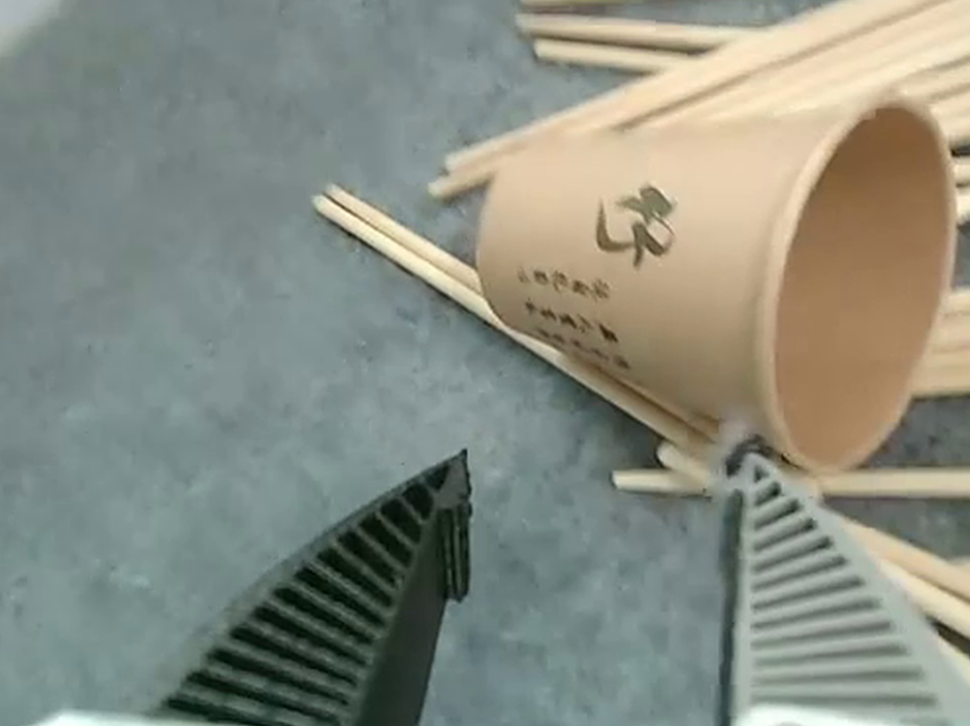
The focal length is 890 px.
<question>Please check if the tan paper cup located at (754, 269)'s width goes beyond 80 mm. (yes/no)</question>
<answer>no</answer>
<question>How far does the tan paper cup located at (754, 269) extend at its longest? Tell me briefly.</question>
<answer>Taking its longest dimension, the tan paper cup located at (754, 269) measures about 93 mm.</answer>
